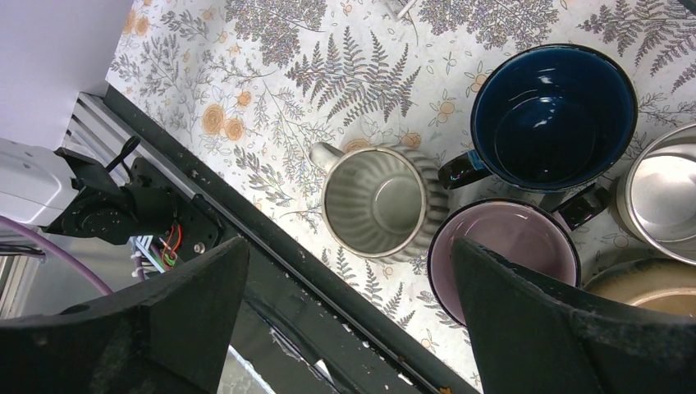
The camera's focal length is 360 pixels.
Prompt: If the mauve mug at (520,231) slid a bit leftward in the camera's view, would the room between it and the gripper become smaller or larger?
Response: smaller

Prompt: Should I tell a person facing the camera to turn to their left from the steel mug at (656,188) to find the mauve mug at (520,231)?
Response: no

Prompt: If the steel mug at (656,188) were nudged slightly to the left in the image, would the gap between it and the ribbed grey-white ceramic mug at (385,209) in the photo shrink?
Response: yes

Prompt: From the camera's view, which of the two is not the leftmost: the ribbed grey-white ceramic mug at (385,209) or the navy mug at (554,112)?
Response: the navy mug

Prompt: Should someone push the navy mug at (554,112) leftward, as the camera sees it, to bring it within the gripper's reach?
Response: yes

